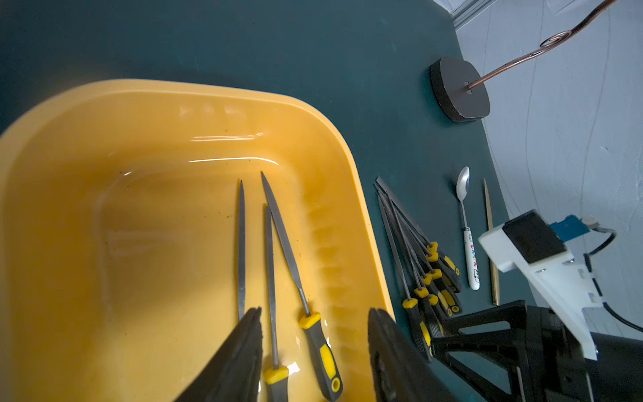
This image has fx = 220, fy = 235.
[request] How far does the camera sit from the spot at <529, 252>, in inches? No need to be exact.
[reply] 7 in
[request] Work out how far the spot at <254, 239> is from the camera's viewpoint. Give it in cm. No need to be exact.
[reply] 17 cm
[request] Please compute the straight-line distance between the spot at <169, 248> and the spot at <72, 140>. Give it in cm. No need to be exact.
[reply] 7 cm
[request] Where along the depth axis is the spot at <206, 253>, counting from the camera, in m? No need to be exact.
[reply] 0.15 m
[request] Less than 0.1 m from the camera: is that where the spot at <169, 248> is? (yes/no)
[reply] no
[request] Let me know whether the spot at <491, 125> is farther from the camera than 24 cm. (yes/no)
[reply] yes
